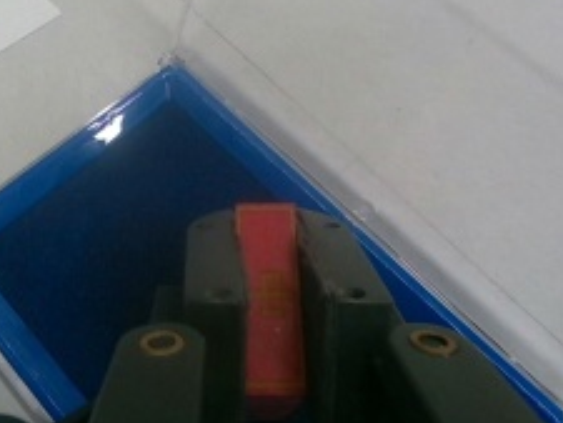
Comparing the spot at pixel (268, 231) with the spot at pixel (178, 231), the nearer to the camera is the spot at pixel (268, 231).
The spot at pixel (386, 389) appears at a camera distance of 7.2 cm.
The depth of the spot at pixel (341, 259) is 8.9 cm.
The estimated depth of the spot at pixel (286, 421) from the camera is 11.7 cm.
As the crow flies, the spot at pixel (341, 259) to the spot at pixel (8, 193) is 8.7 cm.
